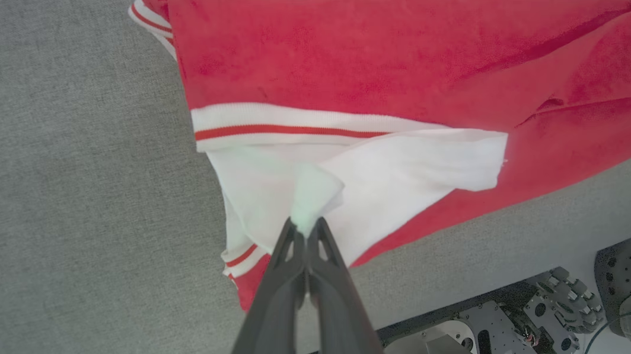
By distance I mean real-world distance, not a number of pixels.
Prompt: How far are the spot at pixel <432, 10> and the spot at pixel <212, 58> from each other?
Response: 13.7 cm

Prompt: Between the spot at pixel <26, 168> and the spot at pixel <471, 180>, how far is it?
Response: 27.3 cm

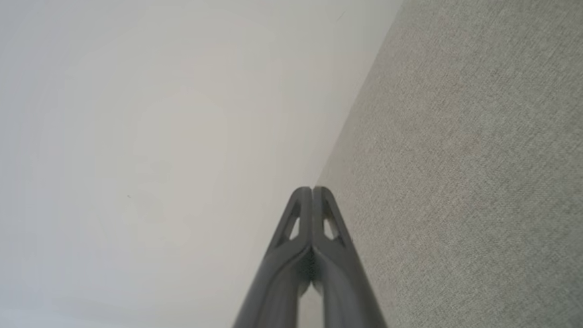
Prompt: How far are the spot at pixel <568, 17> and the spot at pixel <108, 111> from each other?
Response: 60.0 cm

Prompt: Between the spot at pixel <310, 158> and the spot at pixel <451, 249>, how far is it?
Response: 51.3 cm

